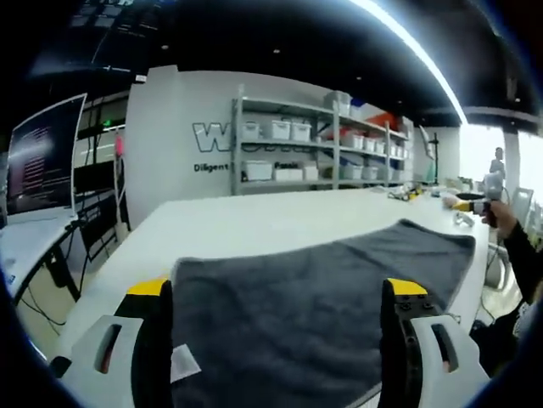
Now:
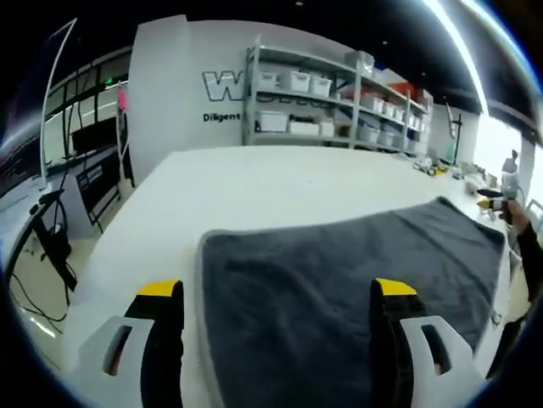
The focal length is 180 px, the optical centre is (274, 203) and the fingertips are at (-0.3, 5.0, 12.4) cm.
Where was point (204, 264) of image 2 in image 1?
[176, 282]
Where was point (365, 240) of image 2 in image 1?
[301, 266]
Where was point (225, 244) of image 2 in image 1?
[192, 268]
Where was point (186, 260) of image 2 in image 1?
[165, 277]
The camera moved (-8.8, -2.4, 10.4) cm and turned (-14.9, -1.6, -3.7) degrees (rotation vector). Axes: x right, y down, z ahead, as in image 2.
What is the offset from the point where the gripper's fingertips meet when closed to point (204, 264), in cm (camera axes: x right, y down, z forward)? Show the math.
Same point in image 1: (176, 282)
Lens distortion: too large to triangulate
Estimated depth ≈ 19.0 cm
Right of the camera ≈ -8.1 cm
Down from the camera ≈ 7.2 cm
Offset = (right, down, depth) - fingertips = (-8.1, 7.2, 19.0) - (-0.3, 5.0, 12.4) = (-7.8, 2.2, 6.6) cm
Is that point where the fingertips would close? no
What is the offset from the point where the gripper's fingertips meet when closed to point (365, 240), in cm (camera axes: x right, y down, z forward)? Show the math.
Same point in image 1: (301, 266)
Lens distortion: too large to triangulate
Estimated depth ≈ 25.1 cm
Right of the camera ≈ 14.2 cm
Down from the camera ≈ 5.7 cm
Offset = (right, down, depth) - fingertips = (14.2, 5.7, 25.1) - (-0.3, 5.0, 12.4) = (14.5, 0.7, 12.7) cm
Is that point where the fingertips would close? no
